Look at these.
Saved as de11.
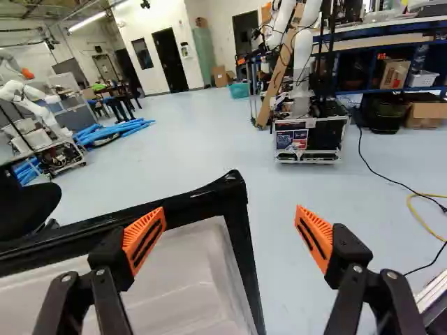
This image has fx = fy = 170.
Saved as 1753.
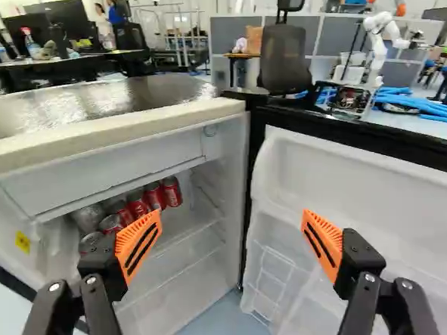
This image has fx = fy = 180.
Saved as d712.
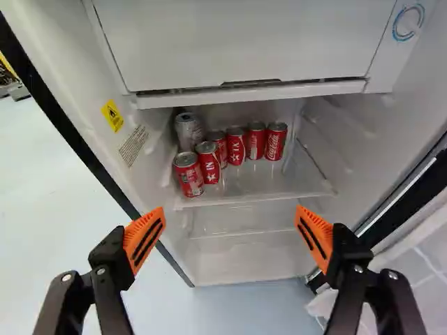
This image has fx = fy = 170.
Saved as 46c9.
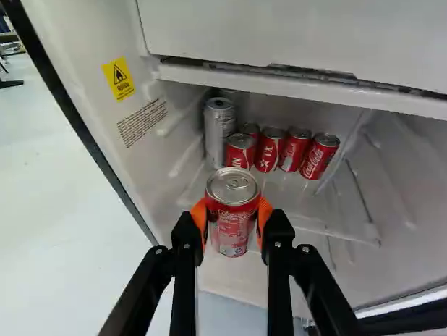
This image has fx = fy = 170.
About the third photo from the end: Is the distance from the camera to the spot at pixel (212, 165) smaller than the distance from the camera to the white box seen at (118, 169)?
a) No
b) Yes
a
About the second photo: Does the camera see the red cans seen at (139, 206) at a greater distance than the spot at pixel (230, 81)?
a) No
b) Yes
a
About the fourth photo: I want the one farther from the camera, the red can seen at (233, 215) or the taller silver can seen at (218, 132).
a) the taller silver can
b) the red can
a
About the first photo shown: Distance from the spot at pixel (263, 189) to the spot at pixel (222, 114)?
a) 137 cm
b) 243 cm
b
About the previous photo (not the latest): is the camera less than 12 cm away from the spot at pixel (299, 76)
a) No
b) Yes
a
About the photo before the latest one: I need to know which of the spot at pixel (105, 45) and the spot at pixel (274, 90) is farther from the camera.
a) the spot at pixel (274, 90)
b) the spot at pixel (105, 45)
a
